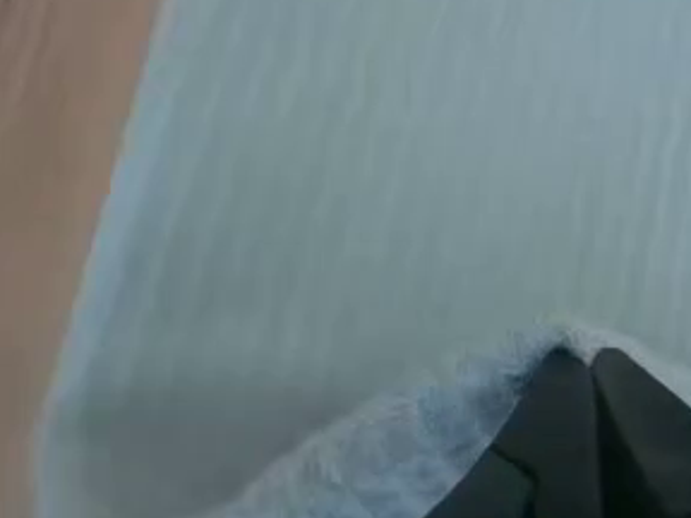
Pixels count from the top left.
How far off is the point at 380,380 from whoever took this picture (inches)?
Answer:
Its depth is about 7.2in.
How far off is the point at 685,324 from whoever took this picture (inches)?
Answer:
Its depth is about 7.6in.
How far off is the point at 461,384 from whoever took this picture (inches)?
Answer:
Its depth is about 7.2in.
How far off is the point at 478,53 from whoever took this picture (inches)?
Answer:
Its depth is about 7.9in.
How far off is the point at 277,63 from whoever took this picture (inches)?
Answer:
Its depth is about 7.7in.
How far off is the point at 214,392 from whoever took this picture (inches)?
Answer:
Its depth is about 7.1in.
